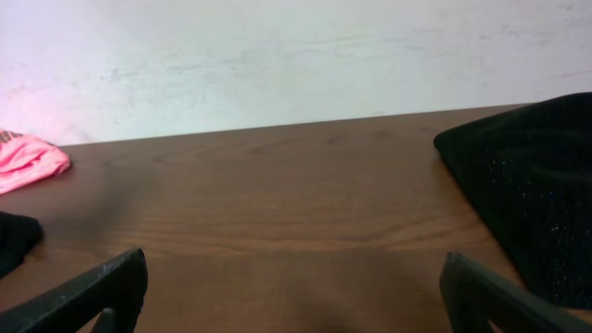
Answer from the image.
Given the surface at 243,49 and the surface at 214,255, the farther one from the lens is the surface at 243,49.
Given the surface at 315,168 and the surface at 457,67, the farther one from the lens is the surface at 457,67.
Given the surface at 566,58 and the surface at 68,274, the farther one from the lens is the surface at 566,58.
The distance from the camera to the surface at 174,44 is 56.6 cm.
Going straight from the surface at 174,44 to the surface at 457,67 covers 52.8 cm.
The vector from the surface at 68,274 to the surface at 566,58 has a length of 82.2 cm.
